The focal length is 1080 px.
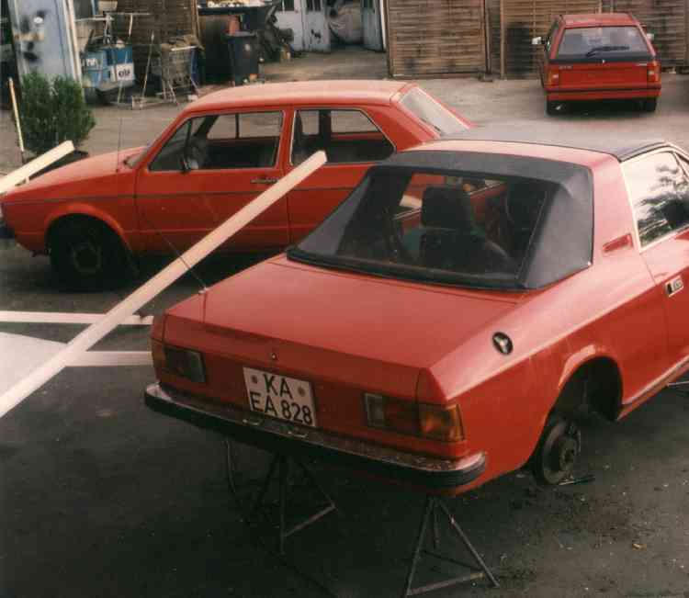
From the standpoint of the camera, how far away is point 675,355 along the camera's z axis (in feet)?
16.6

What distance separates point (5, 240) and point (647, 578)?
7602mm

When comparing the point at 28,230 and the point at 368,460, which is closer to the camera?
the point at 368,460

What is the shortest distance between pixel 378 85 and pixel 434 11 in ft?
44.2

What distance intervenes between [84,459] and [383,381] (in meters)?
2.23

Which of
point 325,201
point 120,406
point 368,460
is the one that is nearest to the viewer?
point 368,460

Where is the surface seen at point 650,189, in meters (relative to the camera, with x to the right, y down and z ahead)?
(1.47, -0.52, 5.19)

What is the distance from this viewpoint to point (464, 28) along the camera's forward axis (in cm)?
2123

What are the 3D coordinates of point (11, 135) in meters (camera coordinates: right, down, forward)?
(-4.83, -2.37, 15.68)

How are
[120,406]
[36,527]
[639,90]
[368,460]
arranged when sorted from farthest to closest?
[639,90], [120,406], [36,527], [368,460]

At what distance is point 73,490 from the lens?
16.8ft

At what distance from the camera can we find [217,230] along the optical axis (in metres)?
4.02

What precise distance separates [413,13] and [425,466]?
18491 millimetres

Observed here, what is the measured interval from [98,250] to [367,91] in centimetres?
240

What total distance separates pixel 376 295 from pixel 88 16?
1707 cm

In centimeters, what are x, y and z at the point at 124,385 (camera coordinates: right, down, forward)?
(-132, 52, 647)

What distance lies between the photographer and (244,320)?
4336 millimetres

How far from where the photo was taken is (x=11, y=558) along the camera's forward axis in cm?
452

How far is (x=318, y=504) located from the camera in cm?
486

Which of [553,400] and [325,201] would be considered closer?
[553,400]

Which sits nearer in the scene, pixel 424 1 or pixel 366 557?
pixel 366 557

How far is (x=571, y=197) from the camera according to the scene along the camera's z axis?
15.2ft

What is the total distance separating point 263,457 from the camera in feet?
17.6
